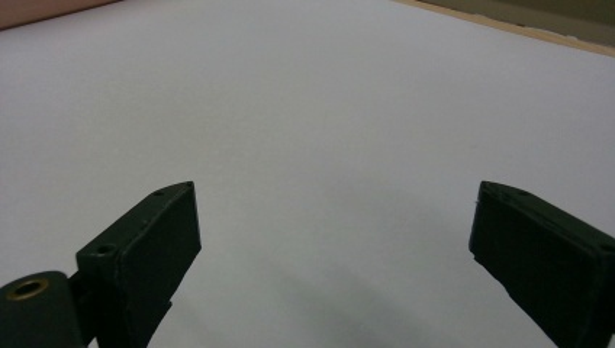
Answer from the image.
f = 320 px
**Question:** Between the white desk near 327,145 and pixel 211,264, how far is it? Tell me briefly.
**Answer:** About 0.100 metres apart.

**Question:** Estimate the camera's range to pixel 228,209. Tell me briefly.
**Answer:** Roughly 0.162 metres.

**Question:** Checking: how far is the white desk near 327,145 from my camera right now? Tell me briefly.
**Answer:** I'd say 0.200 metres.

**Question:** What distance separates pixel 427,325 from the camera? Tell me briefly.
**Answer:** Estimated at 0.124 metres.

